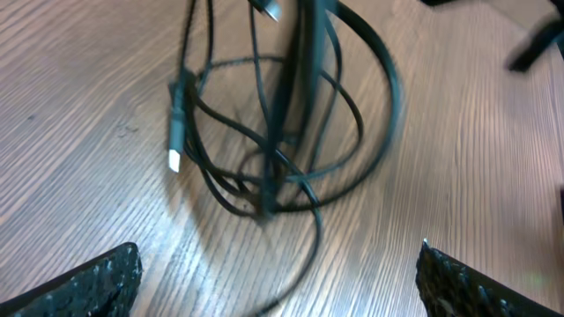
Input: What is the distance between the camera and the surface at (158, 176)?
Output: 259 millimetres.
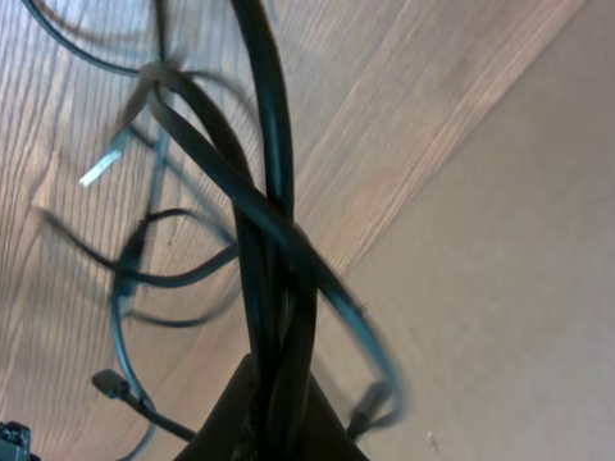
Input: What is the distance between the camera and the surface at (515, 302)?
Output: 402 millimetres.
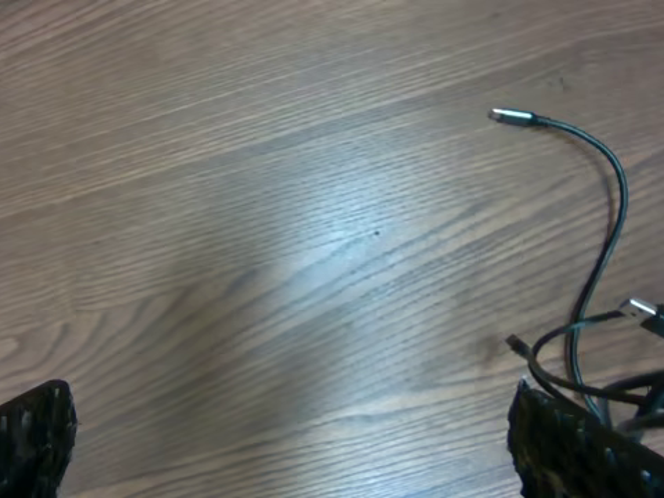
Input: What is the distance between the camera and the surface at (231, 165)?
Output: 339 millimetres.
